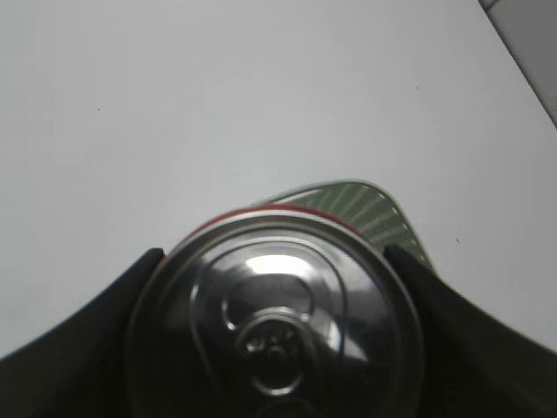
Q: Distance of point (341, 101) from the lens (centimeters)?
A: 36.8 centimeters.
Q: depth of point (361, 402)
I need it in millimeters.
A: 83 millimeters.
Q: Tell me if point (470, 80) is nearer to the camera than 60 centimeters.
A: Yes.
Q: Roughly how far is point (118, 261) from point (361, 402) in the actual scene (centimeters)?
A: 29.2 centimeters.
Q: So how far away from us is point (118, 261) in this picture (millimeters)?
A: 337 millimeters.
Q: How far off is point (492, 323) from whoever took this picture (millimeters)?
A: 81 millimeters.
